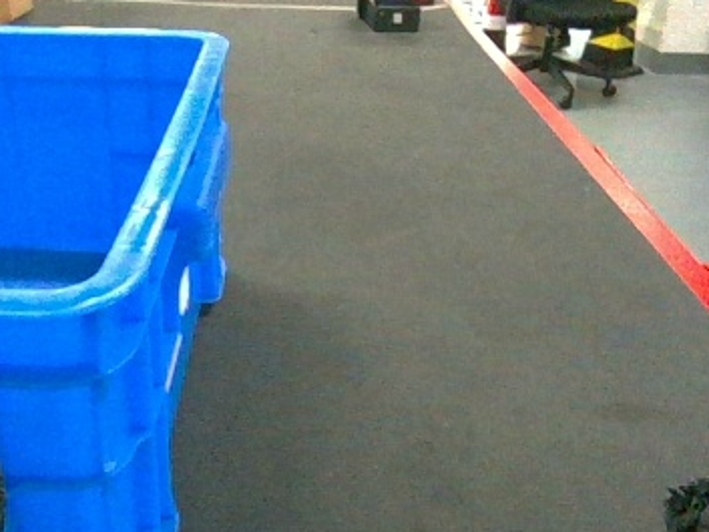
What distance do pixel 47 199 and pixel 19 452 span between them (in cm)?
31.9

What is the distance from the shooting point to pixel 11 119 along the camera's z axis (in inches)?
20.27

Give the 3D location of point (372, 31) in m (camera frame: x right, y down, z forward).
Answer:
(0.027, -0.383, 1.349)

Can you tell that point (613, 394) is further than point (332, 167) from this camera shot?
No

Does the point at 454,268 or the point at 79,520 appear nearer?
the point at 79,520

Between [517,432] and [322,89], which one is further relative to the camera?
[322,89]

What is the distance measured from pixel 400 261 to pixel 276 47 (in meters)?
0.690

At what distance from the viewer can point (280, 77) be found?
3.522ft

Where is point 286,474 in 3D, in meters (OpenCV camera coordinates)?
(-0.035, 0.108, 0.410)

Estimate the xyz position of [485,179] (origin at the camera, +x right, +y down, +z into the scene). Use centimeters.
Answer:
(12.4, -8.2, 79.9)

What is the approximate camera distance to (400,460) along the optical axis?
428mm

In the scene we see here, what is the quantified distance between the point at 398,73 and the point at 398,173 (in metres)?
0.359

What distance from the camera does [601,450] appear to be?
451 mm

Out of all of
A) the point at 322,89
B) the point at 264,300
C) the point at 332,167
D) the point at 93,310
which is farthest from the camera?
the point at 322,89

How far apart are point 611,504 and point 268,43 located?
985 mm

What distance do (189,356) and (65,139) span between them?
169mm

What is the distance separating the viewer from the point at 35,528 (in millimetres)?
278

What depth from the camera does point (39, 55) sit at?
497 mm

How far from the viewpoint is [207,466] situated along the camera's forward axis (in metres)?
0.411

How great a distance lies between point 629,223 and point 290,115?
1.318 ft

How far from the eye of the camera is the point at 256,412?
454mm

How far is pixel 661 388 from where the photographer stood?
50.9 centimetres

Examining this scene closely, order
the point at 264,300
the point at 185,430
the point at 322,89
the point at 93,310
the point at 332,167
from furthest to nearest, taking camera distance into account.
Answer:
the point at 322,89 → the point at 332,167 → the point at 264,300 → the point at 185,430 → the point at 93,310
